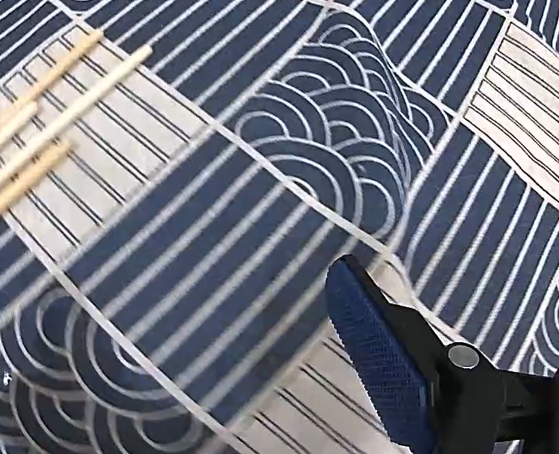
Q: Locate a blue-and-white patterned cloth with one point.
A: (305, 61)
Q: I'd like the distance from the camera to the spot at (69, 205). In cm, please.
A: 14.0
